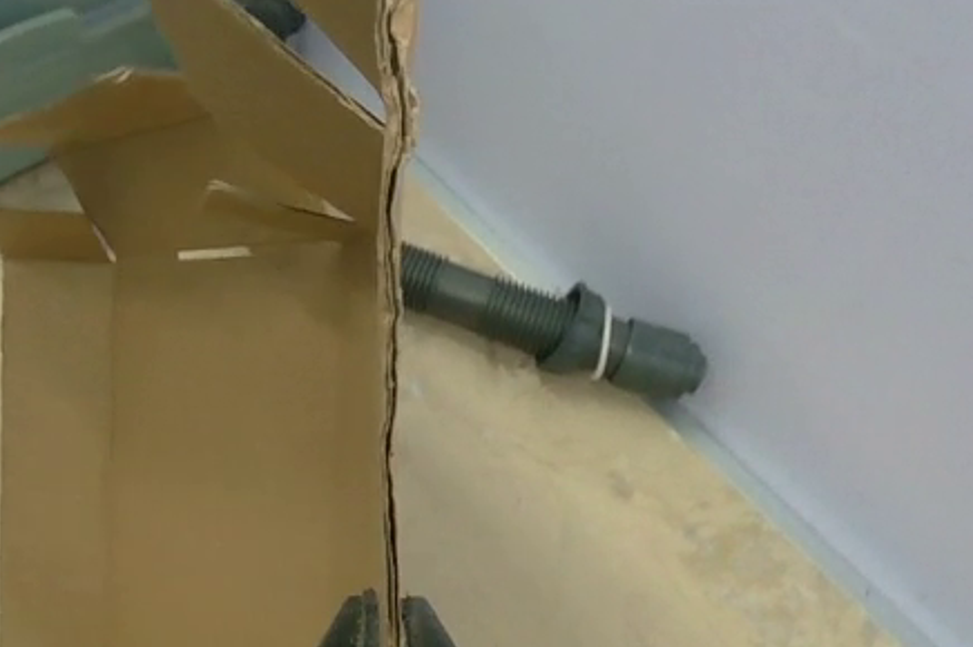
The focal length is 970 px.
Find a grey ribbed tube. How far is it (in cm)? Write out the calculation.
Pixel: (563, 329)
Edge pixels: (540, 366), (559, 294)
Span in the image = sqrt((559 - 540)^2 + (366 - 294)^2) = 74 px
Actual span: about 5.3 cm
Depth = focal length * actual span / span in the image = 970 * 5.3 / 74 = 69.5 cm
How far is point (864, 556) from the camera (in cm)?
67.4
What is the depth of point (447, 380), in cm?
70.8
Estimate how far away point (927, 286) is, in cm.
56.2
